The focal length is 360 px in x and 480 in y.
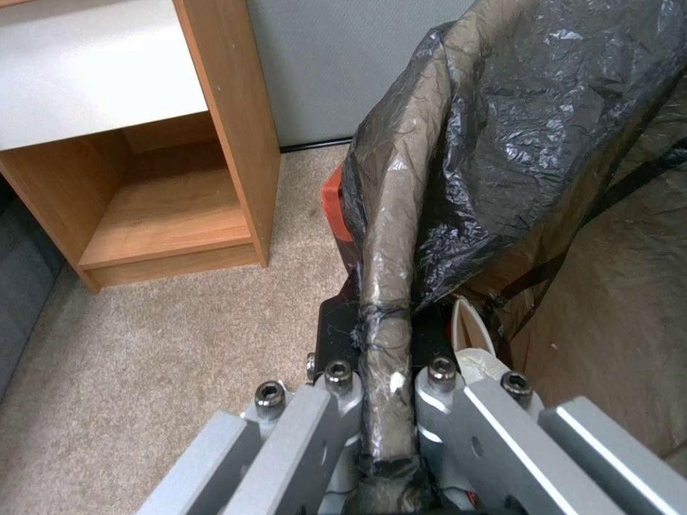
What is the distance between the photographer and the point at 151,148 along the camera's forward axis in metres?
0.93

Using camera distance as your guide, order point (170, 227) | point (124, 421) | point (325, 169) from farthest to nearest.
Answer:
point (325, 169)
point (170, 227)
point (124, 421)

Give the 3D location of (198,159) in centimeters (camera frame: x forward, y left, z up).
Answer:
(88.1, 35.5, 18.1)

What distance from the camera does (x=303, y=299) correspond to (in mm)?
700

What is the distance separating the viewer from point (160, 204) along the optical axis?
2.646ft

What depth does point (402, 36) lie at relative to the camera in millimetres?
794

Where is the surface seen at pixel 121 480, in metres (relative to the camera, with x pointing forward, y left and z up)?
(0.558, 0.348, -0.263)

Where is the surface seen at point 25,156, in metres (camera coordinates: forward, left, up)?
(0.636, 0.568, 0.135)

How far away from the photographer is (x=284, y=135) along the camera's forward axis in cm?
94.8

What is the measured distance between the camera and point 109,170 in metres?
0.84

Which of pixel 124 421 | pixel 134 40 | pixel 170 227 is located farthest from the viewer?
pixel 170 227

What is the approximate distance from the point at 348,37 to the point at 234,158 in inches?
14.07

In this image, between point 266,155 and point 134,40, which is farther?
point 266,155

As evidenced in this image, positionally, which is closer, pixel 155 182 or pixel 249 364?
pixel 249 364

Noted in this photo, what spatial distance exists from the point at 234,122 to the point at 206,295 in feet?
0.90

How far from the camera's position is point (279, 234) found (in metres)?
0.81

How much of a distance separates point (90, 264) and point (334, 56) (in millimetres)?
624

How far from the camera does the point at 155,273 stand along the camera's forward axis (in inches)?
30.46

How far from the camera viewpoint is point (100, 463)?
1.892ft

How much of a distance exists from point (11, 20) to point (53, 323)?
469 millimetres

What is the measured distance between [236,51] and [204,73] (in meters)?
0.17

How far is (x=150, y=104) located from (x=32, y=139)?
0.21 meters

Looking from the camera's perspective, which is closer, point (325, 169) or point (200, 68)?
point (200, 68)
